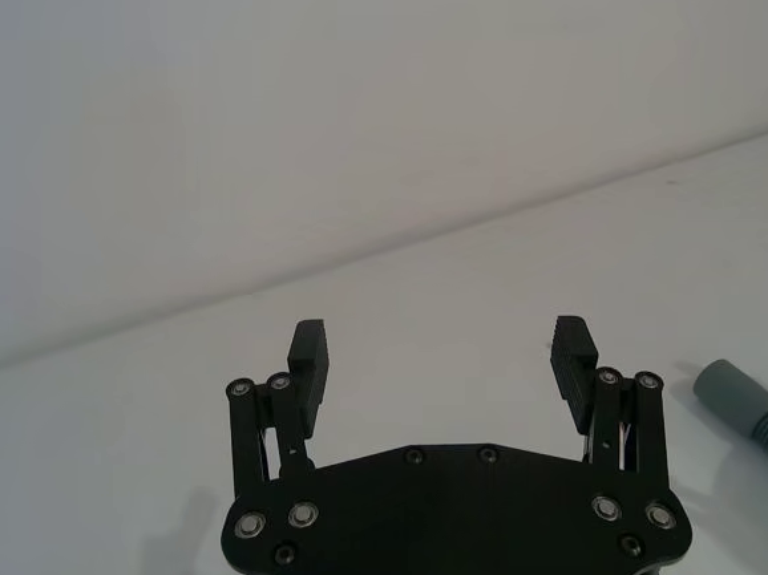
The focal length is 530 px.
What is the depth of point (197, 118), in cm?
31.6
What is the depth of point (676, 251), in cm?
42.4
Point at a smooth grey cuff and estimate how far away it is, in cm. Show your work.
Location: (726, 387)
Edge pixels: (720, 417), (749, 377)
Apparent size = √((749 - 720)² + (417 - 377)²) = 49 px
Actual size ≈ 2.6 cm
Distance = focal length · actual size / apparent size = 530 · 2.6 / 49 = 28.1 cm
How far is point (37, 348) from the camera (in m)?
0.350
